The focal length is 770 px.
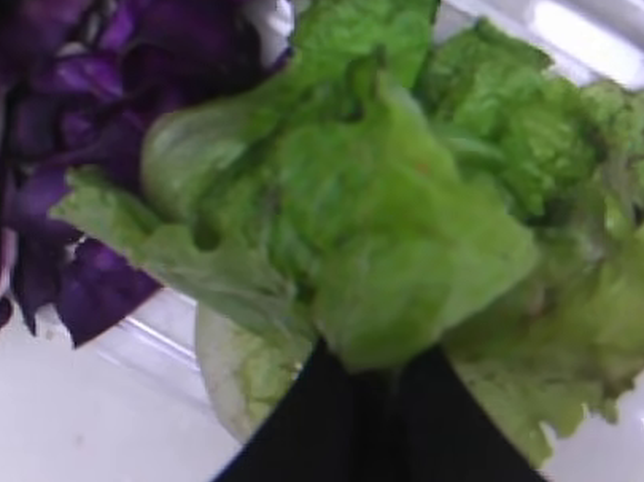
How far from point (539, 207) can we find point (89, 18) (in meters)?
0.094

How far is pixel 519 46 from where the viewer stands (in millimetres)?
138

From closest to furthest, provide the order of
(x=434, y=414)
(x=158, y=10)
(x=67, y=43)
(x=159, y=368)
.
1. (x=434, y=414)
2. (x=158, y=10)
3. (x=67, y=43)
4. (x=159, y=368)

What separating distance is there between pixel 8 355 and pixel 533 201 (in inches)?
5.15

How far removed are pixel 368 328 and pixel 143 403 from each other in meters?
0.113

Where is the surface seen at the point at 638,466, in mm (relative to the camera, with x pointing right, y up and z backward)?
(70, -50, -174)

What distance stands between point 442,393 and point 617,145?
73mm

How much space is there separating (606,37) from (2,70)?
0.376ft

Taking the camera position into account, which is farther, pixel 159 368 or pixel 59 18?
pixel 159 368

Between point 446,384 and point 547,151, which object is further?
point 547,151

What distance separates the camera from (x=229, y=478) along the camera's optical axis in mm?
79

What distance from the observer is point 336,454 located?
82mm

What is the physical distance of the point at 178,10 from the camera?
13.3 centimetres

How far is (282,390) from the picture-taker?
17.5 cm

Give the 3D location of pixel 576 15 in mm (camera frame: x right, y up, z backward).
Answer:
(49, 43, -142)

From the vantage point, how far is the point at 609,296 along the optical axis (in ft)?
0.442

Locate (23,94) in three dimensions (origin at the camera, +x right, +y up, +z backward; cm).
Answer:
(-5.8, 2.9, -15.5)

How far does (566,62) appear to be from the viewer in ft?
0.478

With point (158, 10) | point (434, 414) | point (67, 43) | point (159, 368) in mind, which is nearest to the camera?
point (434, 414)

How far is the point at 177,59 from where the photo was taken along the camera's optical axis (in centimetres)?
13.5

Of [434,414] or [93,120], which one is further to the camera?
[93,120]

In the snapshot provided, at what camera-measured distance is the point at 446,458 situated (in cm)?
8.0

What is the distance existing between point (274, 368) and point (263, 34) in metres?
0.071
